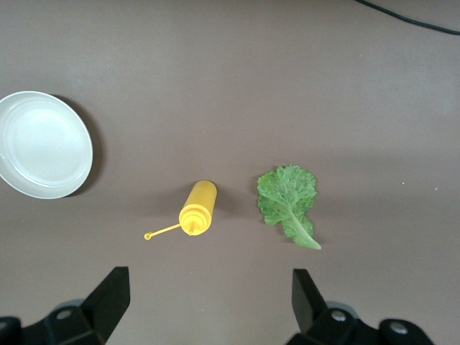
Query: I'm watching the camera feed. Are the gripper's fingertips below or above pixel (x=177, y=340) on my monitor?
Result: above
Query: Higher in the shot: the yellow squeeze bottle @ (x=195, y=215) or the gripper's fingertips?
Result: the yellow squeeze bottle @ (x=195, y=215)
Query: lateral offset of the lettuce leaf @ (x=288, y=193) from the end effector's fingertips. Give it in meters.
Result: right by 0.119 meters
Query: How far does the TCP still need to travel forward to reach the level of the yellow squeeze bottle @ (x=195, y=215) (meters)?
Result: roughly 0.223 meters
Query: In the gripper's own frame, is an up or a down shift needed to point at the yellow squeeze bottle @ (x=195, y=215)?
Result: down
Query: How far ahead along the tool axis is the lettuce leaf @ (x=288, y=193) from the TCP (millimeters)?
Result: roughly 347 millimeters
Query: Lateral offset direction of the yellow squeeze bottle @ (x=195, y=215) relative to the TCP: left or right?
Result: left
